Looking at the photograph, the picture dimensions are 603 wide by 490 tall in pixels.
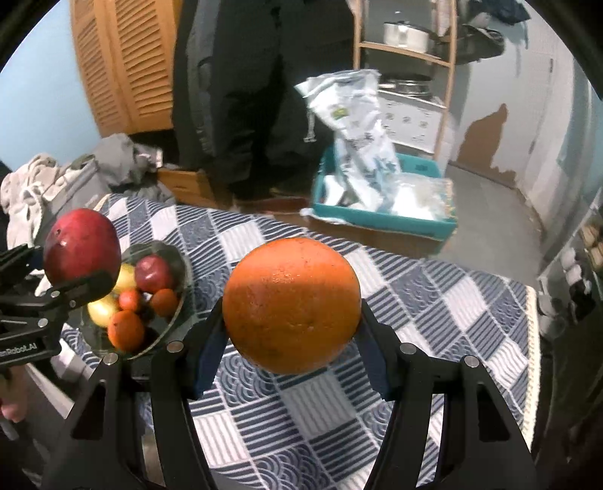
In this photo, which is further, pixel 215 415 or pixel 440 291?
pixel 440 291

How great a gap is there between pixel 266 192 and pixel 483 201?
4.137 ft

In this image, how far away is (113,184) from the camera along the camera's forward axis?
708 millimetres

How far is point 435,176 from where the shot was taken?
558mm

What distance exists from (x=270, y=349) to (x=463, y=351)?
35.1cm

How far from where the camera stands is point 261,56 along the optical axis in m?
0.404

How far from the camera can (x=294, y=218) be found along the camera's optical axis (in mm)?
760

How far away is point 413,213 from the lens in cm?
48.3

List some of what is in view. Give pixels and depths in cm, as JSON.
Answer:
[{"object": "big round orange", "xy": [291, 304], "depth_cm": 8.5}]

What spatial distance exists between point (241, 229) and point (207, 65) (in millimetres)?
433

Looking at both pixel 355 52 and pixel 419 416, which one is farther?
pixel 355 52

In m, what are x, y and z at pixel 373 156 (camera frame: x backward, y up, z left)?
(-0.508, 0.209, -0.196)

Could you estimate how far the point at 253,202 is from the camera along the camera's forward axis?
889 mm

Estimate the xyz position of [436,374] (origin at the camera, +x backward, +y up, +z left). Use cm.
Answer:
(-5.8, -4.4, -4.9)

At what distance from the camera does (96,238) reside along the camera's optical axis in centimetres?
11.8

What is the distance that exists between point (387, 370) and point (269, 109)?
617 mm

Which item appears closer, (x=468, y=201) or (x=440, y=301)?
(x=440, y=301)

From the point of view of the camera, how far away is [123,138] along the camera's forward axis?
2.320ft
